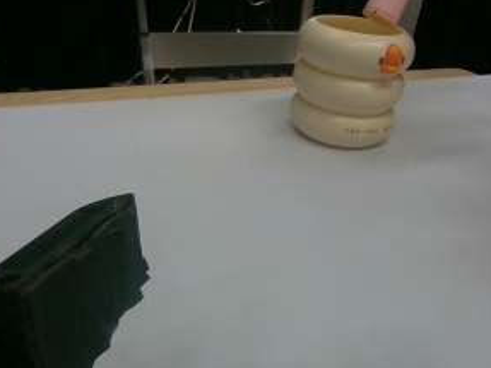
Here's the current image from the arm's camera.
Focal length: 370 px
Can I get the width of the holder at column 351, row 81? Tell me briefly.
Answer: Around 9.6 cm across.
